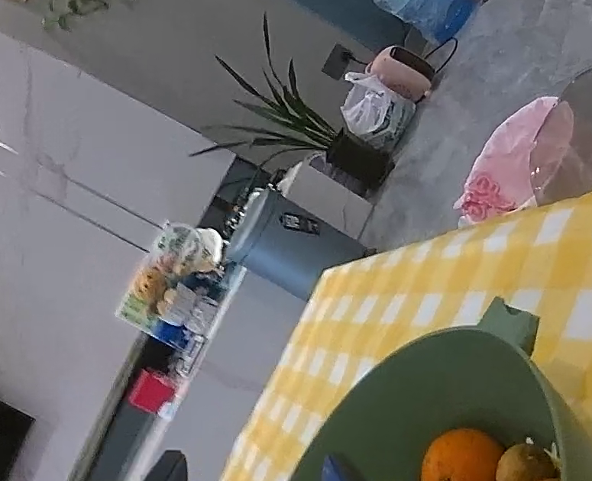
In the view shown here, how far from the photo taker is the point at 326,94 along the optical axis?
90.59 inches

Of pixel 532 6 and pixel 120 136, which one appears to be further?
pixel 120 136

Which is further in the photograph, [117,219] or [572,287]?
[117,219]

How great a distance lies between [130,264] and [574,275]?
5.968ft

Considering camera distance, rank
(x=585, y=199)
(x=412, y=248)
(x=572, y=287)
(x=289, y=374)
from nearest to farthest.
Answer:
(x=572, y=287) → (x=585, y=199) → (x=412, y=248) → (x=289, y=374)

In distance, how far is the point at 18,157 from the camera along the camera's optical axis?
1.89 meters

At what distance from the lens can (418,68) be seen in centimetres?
207.4

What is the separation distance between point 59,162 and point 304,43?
1.09 metres

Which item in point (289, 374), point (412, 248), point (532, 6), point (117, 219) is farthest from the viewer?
point (117, 219)

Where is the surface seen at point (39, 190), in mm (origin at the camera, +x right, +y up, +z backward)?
(-900, 200, -1894)

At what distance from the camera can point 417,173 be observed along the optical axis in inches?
71.39

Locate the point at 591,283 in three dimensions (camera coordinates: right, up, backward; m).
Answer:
(0.157, -0.018, -0.276)

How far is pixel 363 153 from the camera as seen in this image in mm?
2052

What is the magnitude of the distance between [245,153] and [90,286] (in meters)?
0.75

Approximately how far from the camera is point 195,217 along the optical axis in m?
2.06

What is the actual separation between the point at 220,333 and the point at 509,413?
1.56 metres

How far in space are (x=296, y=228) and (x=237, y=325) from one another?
0.37 metres

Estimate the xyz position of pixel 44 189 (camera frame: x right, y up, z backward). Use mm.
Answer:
(-882, 202, -1900)

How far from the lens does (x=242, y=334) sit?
175.8cm

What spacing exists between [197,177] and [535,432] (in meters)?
1.93

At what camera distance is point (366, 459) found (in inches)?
10.88

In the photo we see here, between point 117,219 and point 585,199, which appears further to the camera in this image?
point 117,219

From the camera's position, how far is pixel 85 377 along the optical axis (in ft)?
6.04
